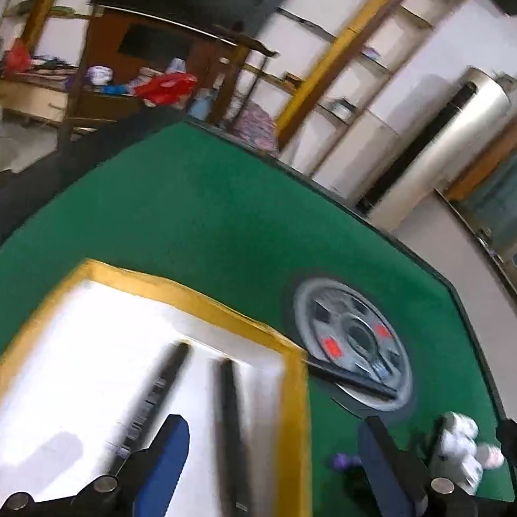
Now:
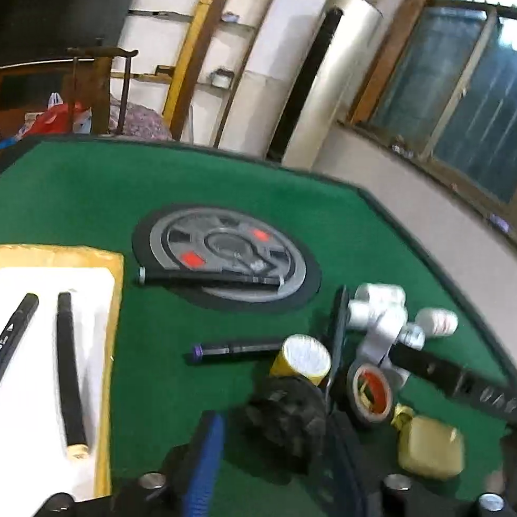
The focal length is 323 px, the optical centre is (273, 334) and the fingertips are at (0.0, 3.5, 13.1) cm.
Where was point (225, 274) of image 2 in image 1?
[358, 375]
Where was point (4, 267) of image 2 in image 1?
[157, 300]
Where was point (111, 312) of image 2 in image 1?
[286, 408]
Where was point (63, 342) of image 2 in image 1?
[229, 423]
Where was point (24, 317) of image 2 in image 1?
[177, 372]
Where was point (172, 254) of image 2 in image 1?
[316, 335]
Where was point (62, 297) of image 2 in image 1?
[227, 367]
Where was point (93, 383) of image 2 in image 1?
[255, 473]
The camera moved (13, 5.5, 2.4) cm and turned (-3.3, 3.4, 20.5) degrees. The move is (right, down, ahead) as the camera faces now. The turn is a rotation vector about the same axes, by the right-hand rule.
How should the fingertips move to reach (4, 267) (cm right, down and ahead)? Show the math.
Match in image 1: (157, 300)
Lens distortion: too large to triangulate
Estimated depth ≈ 20.4 cm
Right of the camera ≈ -23.3 cm
Down from the camera ≈ -5.9 cm
From the fingertips = (right, down, depth) − fingertips = (-23.3, -5.9, 20.4) − (0.0, 3.5, 13.1) = (-23.3, -9.4, 7.3) cm
If I closed now, would that point be between the fingertips? no
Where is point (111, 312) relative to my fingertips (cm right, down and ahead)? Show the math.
Match in image 1: (286, 408)
Lens distortion: too large to triangulate
Estimated depth ≈ 19.9 cm
Right of the camera ≈ -11.0 cm
Down from the camera ≈ -1.5 cm
From the fingertips = (right, down, depth) − fingertips = (-11.0, -1.5, 19.9) − (0.0, 3.5, 13.1) = (-11.0, -5.0, 6.8) cm
If I closed now, would that point be between the fingertips? no
